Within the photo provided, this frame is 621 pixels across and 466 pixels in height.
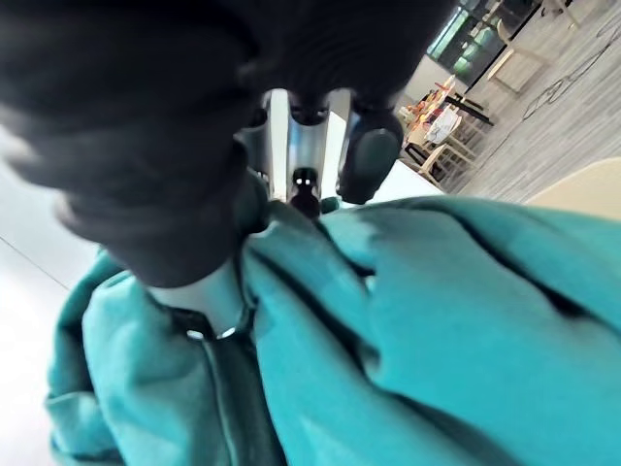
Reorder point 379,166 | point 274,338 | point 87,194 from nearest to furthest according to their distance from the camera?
point 87,194 < point 274,338 < point 379,166

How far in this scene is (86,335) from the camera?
0.283 feet

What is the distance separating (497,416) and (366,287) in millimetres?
37

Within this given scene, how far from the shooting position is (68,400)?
10.4 cm

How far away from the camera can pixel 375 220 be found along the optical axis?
7.9cm

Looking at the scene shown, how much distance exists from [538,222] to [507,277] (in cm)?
2.0

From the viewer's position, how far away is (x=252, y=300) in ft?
0.254

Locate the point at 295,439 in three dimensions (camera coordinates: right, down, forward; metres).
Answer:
(-0.002, 0.049, 0.074)

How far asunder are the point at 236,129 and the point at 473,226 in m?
0.063

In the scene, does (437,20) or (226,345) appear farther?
(226,345)

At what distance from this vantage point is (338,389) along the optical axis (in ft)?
0.221

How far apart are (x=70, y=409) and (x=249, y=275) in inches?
3.48

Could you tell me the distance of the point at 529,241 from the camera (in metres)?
0.072

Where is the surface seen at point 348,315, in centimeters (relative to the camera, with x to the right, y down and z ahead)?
(1.1, 1.7, 6.9)

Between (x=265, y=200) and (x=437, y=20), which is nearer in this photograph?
(x=437, y=20)

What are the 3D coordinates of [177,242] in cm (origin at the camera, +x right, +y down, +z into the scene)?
(-2.7, 0.0, 6.4)

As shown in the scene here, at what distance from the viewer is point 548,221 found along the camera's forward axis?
0.074 meters

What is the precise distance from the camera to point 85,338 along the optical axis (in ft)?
0.283

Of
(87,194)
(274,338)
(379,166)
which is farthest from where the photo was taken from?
(379,166)

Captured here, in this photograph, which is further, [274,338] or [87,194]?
[274,338]

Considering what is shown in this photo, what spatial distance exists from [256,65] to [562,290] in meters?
0.080

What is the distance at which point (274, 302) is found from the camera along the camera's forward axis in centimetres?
7.3

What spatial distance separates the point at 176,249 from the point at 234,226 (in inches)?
0.56
